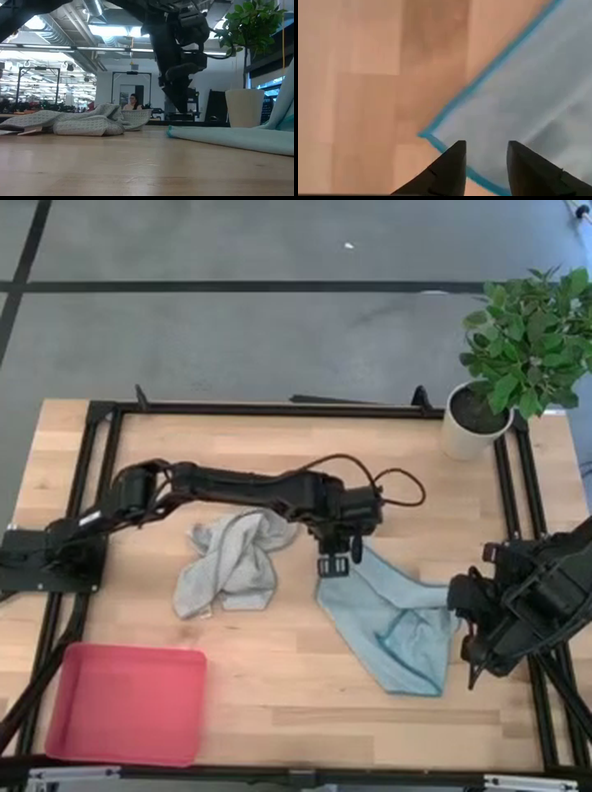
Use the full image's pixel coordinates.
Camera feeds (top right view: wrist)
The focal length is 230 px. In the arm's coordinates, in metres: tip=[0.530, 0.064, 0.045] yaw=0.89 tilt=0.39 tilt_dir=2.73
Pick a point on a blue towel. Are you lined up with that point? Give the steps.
Blue towel: at (577, 90)
Where the gripper would land: (489, 144)
Error right in the image: about 0.055 m
Error up in the image: about 0.034 m
Image right, in the arm's axes = (cos(yaw), sin(yaw)) = (cos(0.89), sin(0.89)) = (0.629, 0.777)
Image up, in the arm's axes = (-sin(yaw), cos(yaw)) = (-0.777, 0.629)
Move = error right * image right + error up * image up = 0.055 * (0.629, 0.777) + 0.034 * (-0.777, 0.629) = (0.008, 0.064) m
New position = tip + move = (0.530, 0.064) + (0.008, 0.064) = (0.538, 0.128) m
Distance to move = sqrt(0.008^2 + 0.064^2) = 0.064 m
Lined up (within 0.02 m)? 0.064 >= 0.02, so no
